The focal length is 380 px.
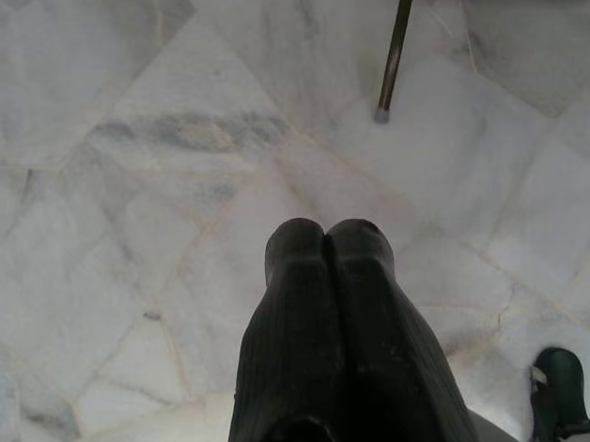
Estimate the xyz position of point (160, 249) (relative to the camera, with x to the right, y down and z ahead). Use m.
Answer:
(-0.241, 0.051, 0.675)

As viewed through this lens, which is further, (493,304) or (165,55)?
(165,55)

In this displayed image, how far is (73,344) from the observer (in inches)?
25.97

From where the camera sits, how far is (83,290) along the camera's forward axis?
67.6 centimetres

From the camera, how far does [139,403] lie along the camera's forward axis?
63.1cm

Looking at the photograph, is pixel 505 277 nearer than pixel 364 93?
Yes

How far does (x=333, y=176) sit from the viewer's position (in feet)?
2.193

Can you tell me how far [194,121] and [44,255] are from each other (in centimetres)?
37.3

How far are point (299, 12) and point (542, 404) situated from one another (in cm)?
79.8

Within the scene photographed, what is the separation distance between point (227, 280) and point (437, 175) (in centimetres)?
40.6

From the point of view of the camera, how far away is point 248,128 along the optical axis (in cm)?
70.0

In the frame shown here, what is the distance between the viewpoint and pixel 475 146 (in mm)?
657

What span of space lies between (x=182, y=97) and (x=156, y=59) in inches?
4.39

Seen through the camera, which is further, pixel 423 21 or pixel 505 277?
pixel 423 21

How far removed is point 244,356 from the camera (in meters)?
0.068

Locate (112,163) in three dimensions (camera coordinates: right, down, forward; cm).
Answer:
(-34.8, -10.9, 71.7)

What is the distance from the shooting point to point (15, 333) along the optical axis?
2.210ft

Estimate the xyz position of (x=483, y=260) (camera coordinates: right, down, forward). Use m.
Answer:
(0.312, 0.066, 0.622)

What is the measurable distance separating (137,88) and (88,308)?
43.0 centimetres

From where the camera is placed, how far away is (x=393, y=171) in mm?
661

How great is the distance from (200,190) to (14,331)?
419mm
